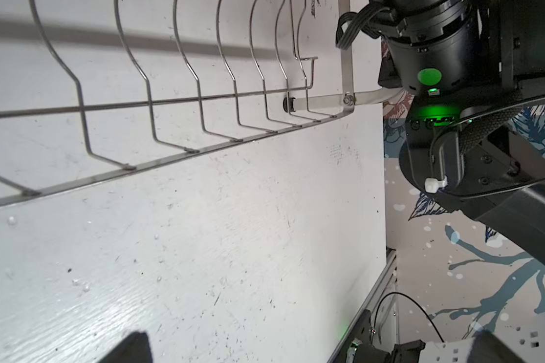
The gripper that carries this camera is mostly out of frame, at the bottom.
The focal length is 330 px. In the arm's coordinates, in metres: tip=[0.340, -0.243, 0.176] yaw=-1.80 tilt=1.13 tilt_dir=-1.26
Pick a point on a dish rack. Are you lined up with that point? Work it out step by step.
Dish rack: pixel (256, 71)
Spot straight below the gripper: (33, 267)
Offset right in the picture ≈ 0.173 m
Offset up in the picture ≈ 0.134 m
Picture right, in the arm's axes = (cos(yaw), sin(yaw)) = (cos(-1.80), sin(-1.80)) = (-0.227, -0.974)
Picture up, in the arm's axes = (-sin(yaw), cos(yaw)) = (0.974, -0.227)
Move = offset right × picture right + offset up × picture up = 0.173 × (-0.227, -0.974) + 0.134 × (0.974, -0.227) = (0.091, -0.199) m
Target = tip + move = (0.340, -0.243) + (0.091, -0.199) = (0.431, -0.442) m
Length of the move = √(0.091² + (-0.199)²) = 0.219 m
Lined up (within 0.02 m)? 0.219 ≥ 0.02, so no
